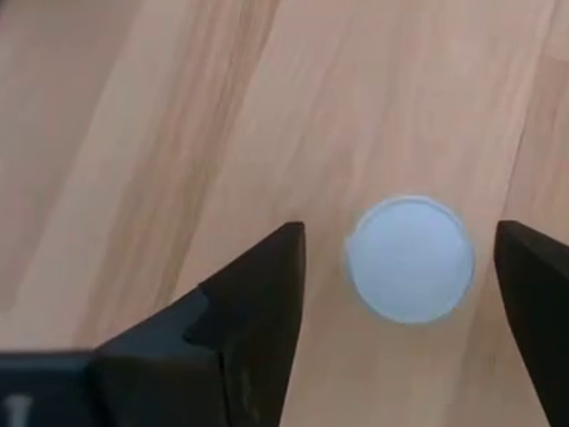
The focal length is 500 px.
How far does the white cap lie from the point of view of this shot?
approx. 0.100 m

